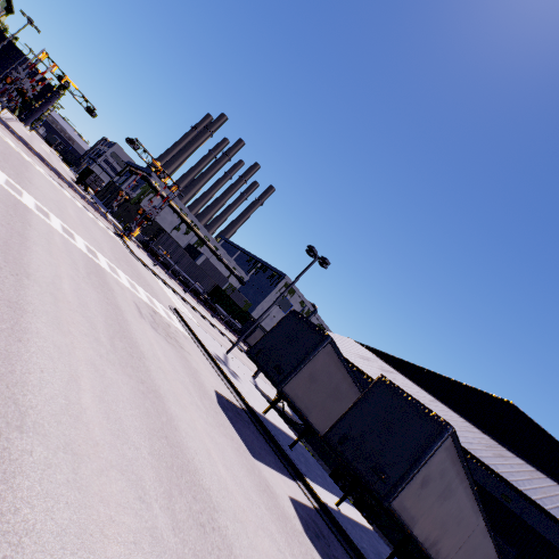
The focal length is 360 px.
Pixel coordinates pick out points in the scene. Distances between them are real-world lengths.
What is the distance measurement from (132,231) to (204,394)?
32.6 metres

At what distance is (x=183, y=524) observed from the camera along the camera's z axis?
207 inches

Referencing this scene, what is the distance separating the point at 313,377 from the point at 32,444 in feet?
37.6

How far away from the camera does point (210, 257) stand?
75.1 meters

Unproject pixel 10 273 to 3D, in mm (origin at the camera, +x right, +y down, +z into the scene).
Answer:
(-5663, -124, 7273)

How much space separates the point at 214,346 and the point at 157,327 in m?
9.00

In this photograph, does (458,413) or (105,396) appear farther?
(458,413)

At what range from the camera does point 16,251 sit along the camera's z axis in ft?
28.4

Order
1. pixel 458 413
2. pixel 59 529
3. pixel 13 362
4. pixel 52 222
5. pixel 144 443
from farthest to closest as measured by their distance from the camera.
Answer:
pixel 458 413 → pixel 52 222 → pixel 144 443 → pixel 13 362 → pixel 59 529

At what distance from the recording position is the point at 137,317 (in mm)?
13721

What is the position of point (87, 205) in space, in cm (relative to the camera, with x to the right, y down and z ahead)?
(-2149, -825, 3879)

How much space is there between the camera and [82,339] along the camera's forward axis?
7591 millimetres

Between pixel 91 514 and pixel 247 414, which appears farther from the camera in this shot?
pixel 247 414

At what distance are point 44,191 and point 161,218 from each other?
46735 millimetres

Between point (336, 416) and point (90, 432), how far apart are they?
42.2 ft

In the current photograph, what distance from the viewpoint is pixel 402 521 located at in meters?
10.9

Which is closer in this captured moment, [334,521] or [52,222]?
[334,521]

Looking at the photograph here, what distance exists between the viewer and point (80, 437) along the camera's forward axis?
4840 millimetres

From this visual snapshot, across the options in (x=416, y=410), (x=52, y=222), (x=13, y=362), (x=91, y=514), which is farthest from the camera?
(x=52, y=222)

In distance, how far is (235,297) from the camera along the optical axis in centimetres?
7247

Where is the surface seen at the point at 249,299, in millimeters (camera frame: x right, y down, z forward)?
(-6560, 4219, 76940)

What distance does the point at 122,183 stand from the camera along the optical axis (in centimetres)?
7050

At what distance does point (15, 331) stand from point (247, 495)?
5.85m
